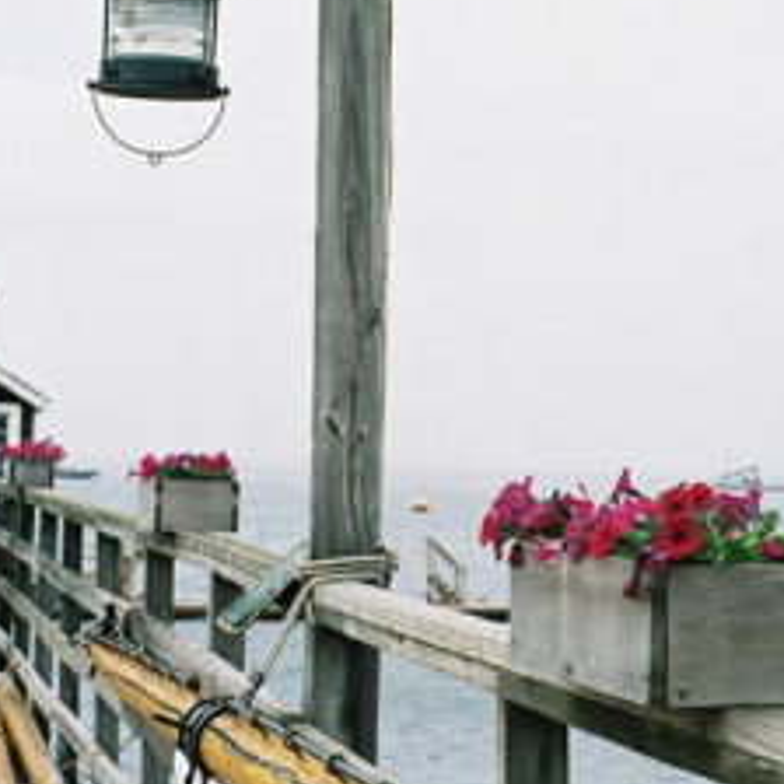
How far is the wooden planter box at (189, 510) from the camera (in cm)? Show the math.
Endpoints: (140, 507), (239, 507)
True span ≈ 27.1 cm
Span in the image = 239 - 140 = 99 px
Focal length ≈ 2250 px
Depth = focal length · true span / span in the image = 2250 · 27.1 / 99 = 615.9 cm
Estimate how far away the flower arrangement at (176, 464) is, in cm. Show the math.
Endpoints: (129, 472), (236, 471)
True span ≈ 29.2 cm
Span in the image = √((236 - 129)² + (472 - 471)²) = 107 px
Depth = focal length · true span / span in the image = 2250 · 29.2 / 107 = 614.0 cm
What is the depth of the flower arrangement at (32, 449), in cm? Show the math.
Endpoints: (2, 447), (65, 453)
True span ≈ 29.7 cm
Span in the image = √((65 - 2)² + (453 - 447)²) = 63 px
Depth = focal length · true span / span in the image = 2250 · 29.7 / 63 = 1060.7 cm
